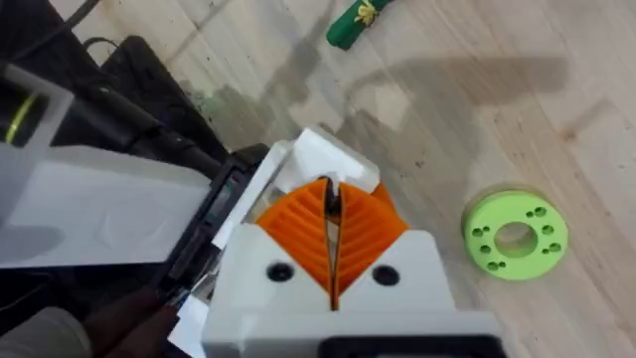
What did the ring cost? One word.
Unknown

What depth would a depth sensor at the camera report for the point at pixel 360,20 (cm)? Number only.
33.0

As seen in the photo, which lies farther from the camera: point 156,213 or point 488,57?
point 488,57

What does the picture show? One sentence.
A white and orange gripper is seen above a wooden surface with a bright green ring and a dark green tied item on it.

Need the farther of the green disc at pixel 515,236 and point 72,164 from the camera.
green disc at pixel 515,236

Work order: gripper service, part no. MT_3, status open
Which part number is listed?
MT_3

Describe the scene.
A white gripper with orange ridged fingers is held over a light wooden surface. A lime-green ring with small holes lies to the right, and a dark green item with a yellow tie is at the top. Dark equipment and part of a hand are visible on the left.

Estimate the real-world distance between point 451,176 and point 509,139. (Unit: cm) Number only.
6.2

